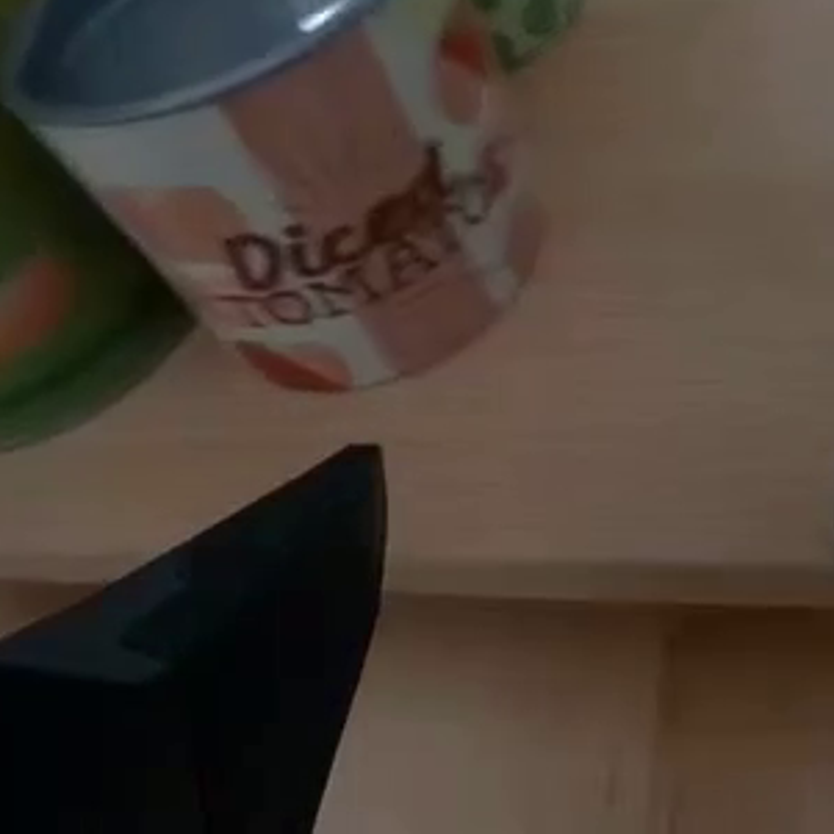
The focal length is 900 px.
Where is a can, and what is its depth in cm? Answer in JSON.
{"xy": [253, 81], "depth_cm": 10.1}
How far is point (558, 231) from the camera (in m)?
0.16
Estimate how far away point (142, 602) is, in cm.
6.6
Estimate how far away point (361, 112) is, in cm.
11.1
